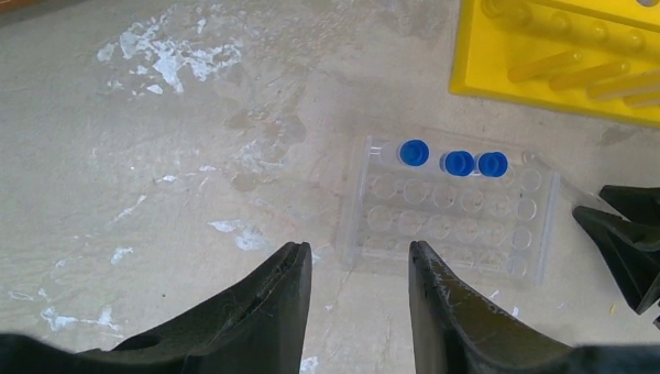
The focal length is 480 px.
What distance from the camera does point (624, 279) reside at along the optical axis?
0.300m

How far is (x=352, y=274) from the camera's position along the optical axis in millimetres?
312

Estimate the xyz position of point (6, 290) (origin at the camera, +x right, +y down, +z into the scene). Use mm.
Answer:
(-178, 57, 284)

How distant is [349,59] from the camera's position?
0.303 metres

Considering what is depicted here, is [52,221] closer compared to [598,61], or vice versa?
[52,221]

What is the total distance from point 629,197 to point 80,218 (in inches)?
13.64

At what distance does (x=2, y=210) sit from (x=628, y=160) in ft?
1.355

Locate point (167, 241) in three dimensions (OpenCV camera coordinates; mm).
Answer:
(-95, 32, 295)

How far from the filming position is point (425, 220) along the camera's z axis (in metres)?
0.316

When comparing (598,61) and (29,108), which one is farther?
(598,61)

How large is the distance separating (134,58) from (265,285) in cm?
22.7

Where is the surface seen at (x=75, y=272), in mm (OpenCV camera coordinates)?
(-144, 49, 289)

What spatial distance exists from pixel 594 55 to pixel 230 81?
0.248 meters

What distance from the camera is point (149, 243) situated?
0.963ft

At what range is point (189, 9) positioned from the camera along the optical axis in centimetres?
28.8

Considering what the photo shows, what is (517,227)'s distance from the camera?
0.327 m

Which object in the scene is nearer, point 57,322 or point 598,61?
point 57,322

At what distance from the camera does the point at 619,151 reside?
1.101 feet

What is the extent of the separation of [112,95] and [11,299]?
127 mm

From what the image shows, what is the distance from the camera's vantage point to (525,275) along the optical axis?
33.0cm

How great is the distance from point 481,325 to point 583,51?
298 mm
